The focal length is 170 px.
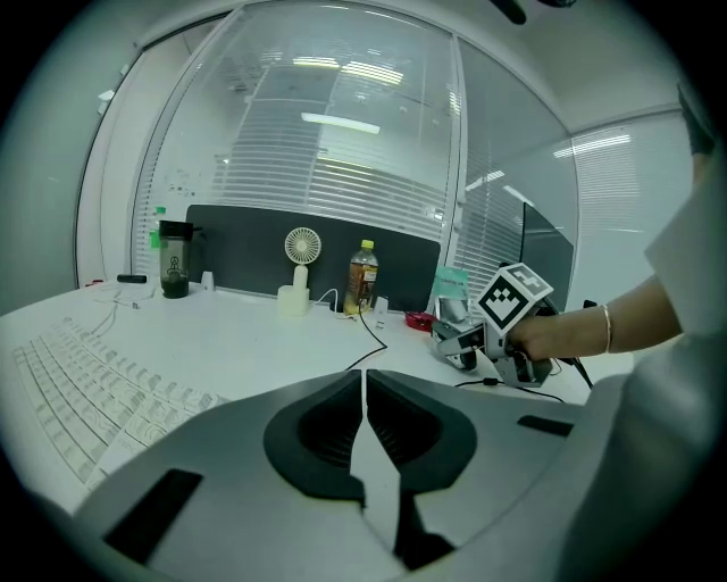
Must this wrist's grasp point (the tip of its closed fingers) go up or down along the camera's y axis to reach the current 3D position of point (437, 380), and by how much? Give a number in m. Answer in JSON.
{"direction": "down", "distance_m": 0.092}

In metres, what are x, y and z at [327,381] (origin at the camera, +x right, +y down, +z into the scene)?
(-0.018, 0.049, 0.084)

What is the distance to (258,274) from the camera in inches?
17.39

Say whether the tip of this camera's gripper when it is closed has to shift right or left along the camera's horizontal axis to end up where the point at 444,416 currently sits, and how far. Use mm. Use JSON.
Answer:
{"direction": "right", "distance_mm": 23}

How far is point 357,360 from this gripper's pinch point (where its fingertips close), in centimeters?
17.0

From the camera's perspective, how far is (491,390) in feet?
0.708

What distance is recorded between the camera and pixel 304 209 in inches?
19.34

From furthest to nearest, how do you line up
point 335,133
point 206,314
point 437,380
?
point 335,133
point 206,314
point 437,380

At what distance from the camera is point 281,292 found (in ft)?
1.275

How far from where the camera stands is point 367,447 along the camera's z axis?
0.416 feet

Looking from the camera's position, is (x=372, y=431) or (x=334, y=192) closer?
(x=372, y=431)

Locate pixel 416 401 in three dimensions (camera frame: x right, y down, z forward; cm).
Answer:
(2.3, 4.8, 6.4)

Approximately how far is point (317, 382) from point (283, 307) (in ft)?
1.145

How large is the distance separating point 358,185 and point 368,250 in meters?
0.243

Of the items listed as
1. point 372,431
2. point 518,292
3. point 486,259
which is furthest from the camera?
point 486,259

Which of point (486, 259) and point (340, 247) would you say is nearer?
point (340, 247)

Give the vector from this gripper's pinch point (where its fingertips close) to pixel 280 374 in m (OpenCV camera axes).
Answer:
(-0.117, 0.061, 0.092)

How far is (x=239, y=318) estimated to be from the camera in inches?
12.56

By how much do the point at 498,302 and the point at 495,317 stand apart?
1.9cm

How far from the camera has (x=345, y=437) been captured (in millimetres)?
79

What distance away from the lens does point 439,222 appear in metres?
0.560

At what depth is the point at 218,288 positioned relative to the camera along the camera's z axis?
0.430 meters

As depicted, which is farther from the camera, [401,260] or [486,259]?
[486,259]

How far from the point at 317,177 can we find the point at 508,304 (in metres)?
0.576

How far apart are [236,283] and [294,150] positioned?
18.02 inches

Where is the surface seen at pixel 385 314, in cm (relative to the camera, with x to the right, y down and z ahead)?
(7.3, 7.7, 51.7)

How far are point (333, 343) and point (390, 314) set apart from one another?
0.259 metres
